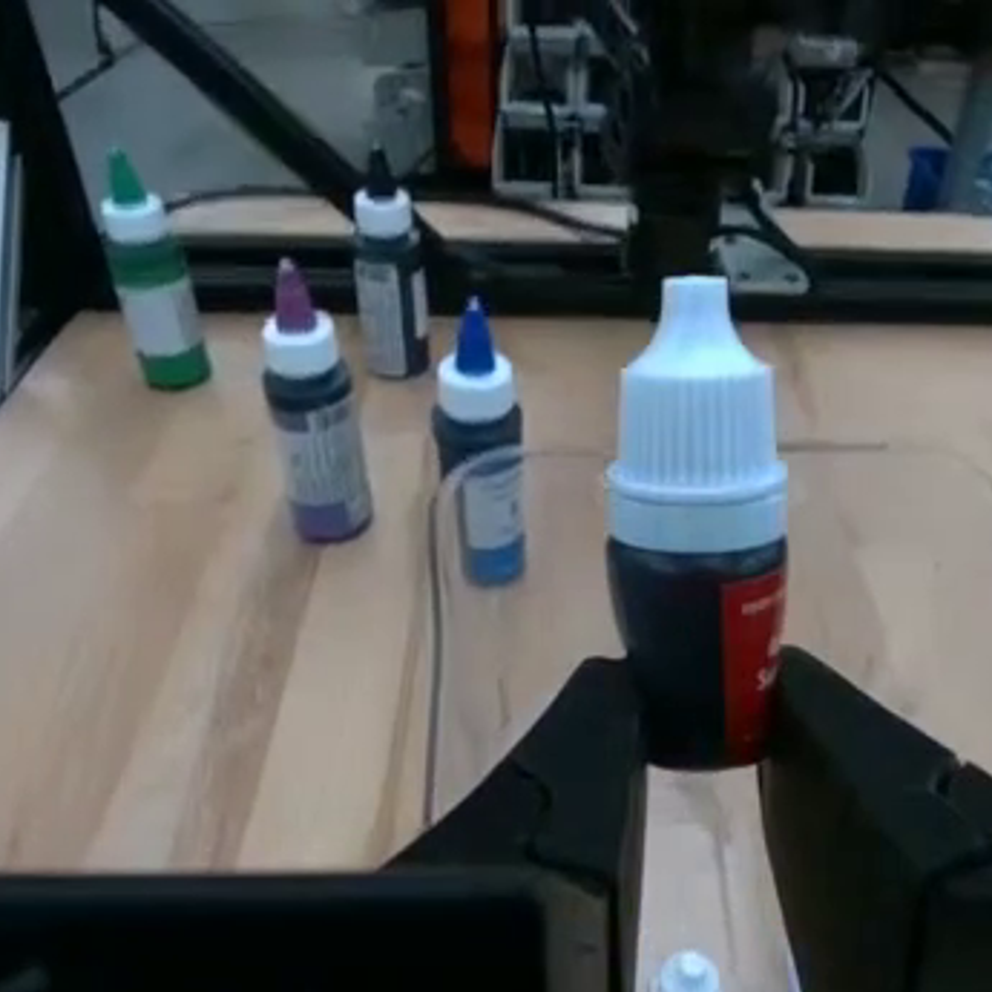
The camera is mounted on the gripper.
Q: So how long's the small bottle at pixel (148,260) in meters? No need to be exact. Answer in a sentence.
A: It measures roughly 0.12 metres.
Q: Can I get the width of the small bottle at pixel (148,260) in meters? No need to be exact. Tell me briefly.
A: roughly 0.04 metres
